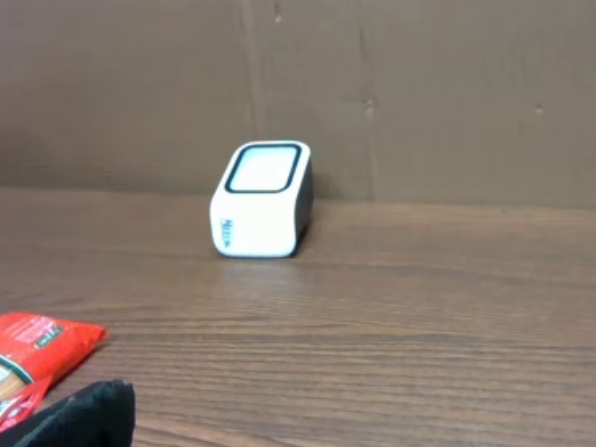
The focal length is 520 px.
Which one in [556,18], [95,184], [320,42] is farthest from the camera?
[95,184]

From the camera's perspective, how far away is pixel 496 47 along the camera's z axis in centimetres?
52.4

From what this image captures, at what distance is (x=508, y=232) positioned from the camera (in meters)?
0.535

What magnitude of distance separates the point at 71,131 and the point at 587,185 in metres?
0.695

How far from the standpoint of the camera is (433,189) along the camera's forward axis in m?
0.619

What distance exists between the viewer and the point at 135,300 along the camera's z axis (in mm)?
505

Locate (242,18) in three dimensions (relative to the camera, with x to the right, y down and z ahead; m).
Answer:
(-0.063, -0.239, 0.617)

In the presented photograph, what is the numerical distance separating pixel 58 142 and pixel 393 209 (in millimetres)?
505

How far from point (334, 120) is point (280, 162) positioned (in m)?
0.103

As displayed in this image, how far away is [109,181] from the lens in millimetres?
804

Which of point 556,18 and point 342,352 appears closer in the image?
point 342,352

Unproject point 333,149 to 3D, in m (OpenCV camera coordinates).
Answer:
(0.046, -0.092, 0.646)

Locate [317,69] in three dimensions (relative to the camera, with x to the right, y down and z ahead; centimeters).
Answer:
(2.4, -18.0, 60.9)

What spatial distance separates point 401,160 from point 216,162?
0.829 ft

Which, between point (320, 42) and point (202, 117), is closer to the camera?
point (320, 42)

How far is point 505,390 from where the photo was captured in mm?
333

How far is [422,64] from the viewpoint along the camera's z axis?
56.1cm

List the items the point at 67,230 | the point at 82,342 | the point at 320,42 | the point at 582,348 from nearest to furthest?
1. the point at 582,348
2. the point at 82,342
3. the point at 320,42
4. the point at 67,230

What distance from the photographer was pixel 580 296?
0.414m

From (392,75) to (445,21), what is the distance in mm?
82

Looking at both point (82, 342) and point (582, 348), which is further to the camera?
point (82, 342)

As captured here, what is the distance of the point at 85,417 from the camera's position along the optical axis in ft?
0.289

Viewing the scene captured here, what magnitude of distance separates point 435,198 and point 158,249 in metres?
0.326
